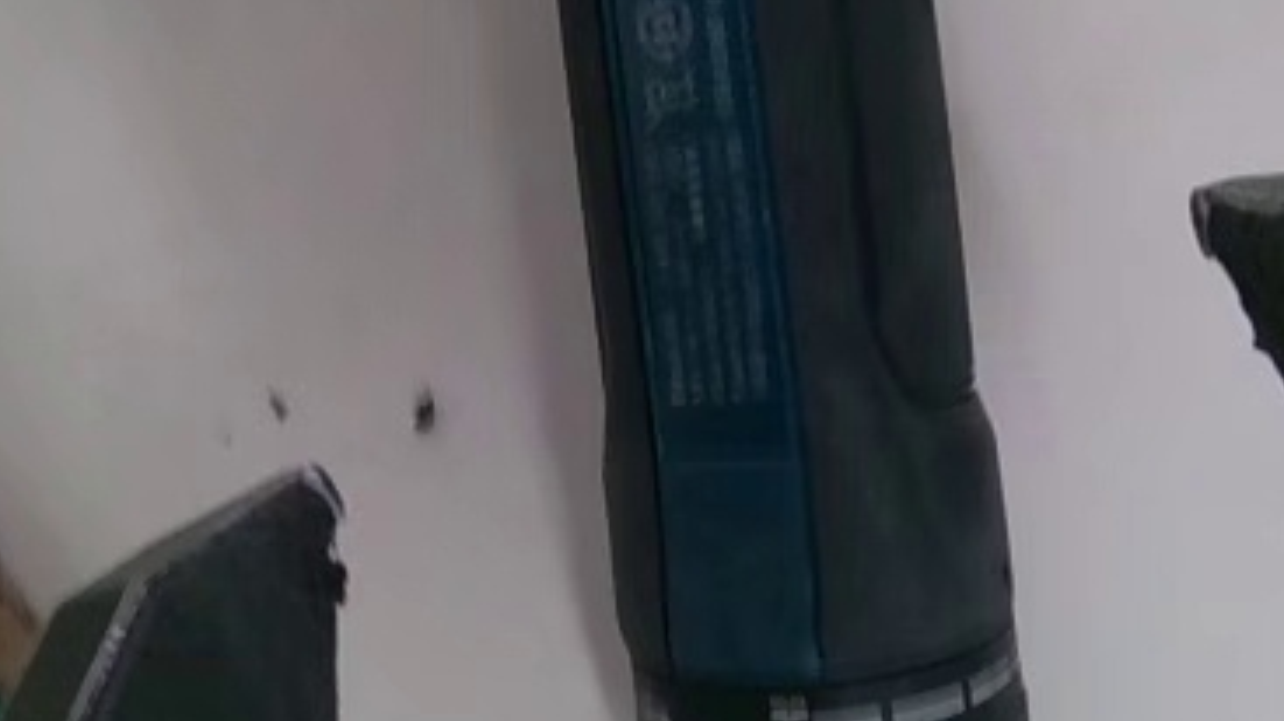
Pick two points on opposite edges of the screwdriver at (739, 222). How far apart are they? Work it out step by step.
True size ≈ 3.3 cm
Edge pixels: (589, 240), (958, 198)
Size in pixels = √((958 - 589)² + (240 - 198)²) = 371 px
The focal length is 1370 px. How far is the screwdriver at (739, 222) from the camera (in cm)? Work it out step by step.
Depth = focal length · true size / size in pixels = 1370 · 3.3 / 371 = 12.2 cm
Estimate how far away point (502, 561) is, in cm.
15.3
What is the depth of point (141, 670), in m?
0.077
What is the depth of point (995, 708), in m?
0.125
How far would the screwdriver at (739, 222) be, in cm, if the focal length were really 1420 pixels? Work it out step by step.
Depth = focal length · true size / size in pixels = 1420 · 3.3 / 371 = 12.6 cm
